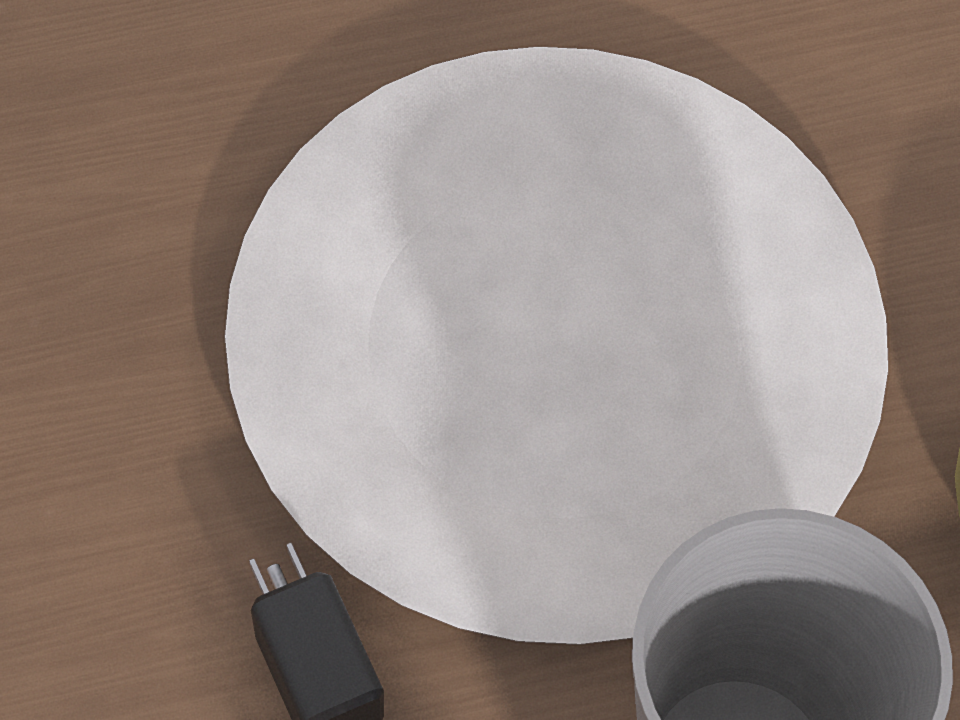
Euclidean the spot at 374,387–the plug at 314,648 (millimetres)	109
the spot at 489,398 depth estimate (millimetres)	778
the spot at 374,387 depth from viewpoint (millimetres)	779
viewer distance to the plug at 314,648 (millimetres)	704
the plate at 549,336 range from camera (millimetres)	789
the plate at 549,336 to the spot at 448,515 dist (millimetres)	76
